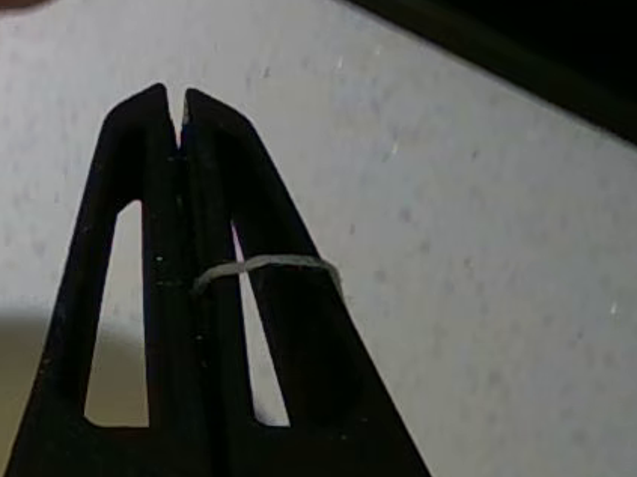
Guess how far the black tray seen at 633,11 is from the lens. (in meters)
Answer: 0.369 meters.
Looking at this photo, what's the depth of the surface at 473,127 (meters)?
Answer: 0.361 meters from the camera.
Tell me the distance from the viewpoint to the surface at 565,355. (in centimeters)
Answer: Around 30.3 centimeters.
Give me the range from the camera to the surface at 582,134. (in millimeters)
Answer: That's 371 millimeters.
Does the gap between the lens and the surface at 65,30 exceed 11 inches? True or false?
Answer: True
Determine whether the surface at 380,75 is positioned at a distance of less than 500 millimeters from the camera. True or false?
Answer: True
